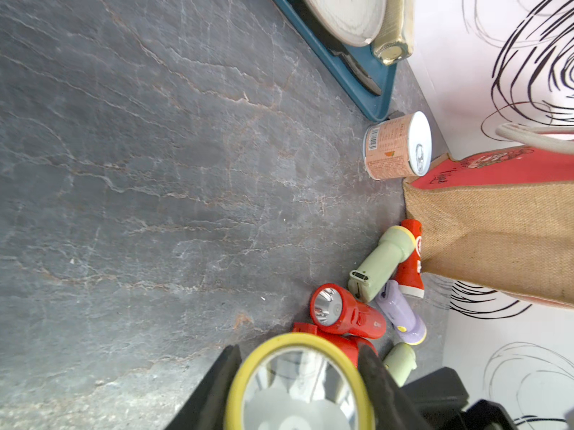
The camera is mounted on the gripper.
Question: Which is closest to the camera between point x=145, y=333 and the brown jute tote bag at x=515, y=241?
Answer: point x=145, y=333

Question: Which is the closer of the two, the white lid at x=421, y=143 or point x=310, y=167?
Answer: point x=310, y=167

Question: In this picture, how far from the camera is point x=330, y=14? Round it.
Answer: 24 centimetres

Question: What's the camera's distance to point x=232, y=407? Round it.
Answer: 7 centimetres

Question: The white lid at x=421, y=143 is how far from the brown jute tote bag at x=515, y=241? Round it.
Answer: 21 centimetres

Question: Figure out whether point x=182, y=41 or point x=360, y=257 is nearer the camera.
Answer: point x=182, y=41

